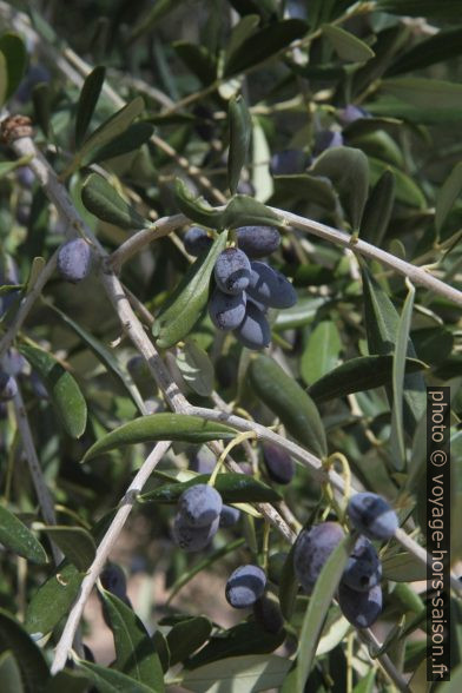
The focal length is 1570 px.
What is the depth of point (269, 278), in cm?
50.8
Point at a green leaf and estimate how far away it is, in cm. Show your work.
Pixel: (400, 382)
Edges: (395, 467), (409, 285)
Size in the image = √((409 - 395)² + (467 - 285)²) = 183 px
Real size ≈ 5.3 cm
Distance from the camera = focal length × real size / size in the image = 1570 × 5.3 / 183 = 45.5 cm
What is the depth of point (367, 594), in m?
0.472
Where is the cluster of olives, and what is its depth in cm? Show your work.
Pixel: (358, 561)
Edges: (343, 614), (361, 493)
Size in the image = √((361 - 343)² + (614 - 493)²) = 122 px
Real size ≈ 3.6 cm
Distance from the camera = focal length × real size / size in the image = 1570 × 3.6 / 122 = 46.3 cm
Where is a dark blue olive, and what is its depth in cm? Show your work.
Pixel: (315, 552)
Edges: (299, 582), (330, 522)
Size in the image = √((330 - 299)² + (582 - 522)²) = 68 px
Real size ≈ 2.0 cm
Distance from the camera = focal length × real size / size in the image = 1570 × 2.0 / 68 = 46.2 cm
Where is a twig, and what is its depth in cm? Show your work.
Pixel: (104, 554)
Edges: (52, 672), (158, 443)
Size in the image = √((158 - 52)² + (672 - 443)²) = 252 px
Real size ≈ 7.8 cm
Distance from the camera = focal length × real size / size in the image = 1570 × 7.8 / 252 = 48.6 cm
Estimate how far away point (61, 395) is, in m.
0.555
